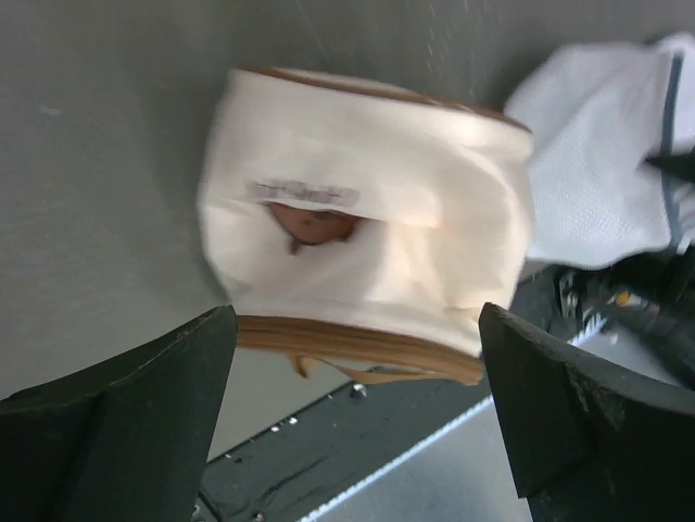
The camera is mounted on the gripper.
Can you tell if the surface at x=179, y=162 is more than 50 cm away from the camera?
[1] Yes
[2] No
2
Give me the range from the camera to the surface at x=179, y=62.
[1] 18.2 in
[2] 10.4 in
2
